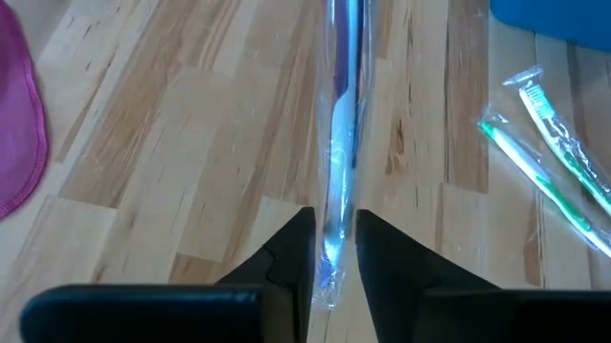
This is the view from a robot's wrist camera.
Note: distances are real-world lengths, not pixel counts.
1. Measure point [304, 237] to point [179, 274], straight line.
Around 14.7 centimetres
2. At what distance from the camera does point [138, 104] appear?
Around 22.4 centimetres
3. Looking at this photo, is point [304, 237] farther from the camera than point [14, 204]? (Y/N)
N
4. Which is at less depth: point [150, 275] or point [499, 84]?
Point [150, 275]
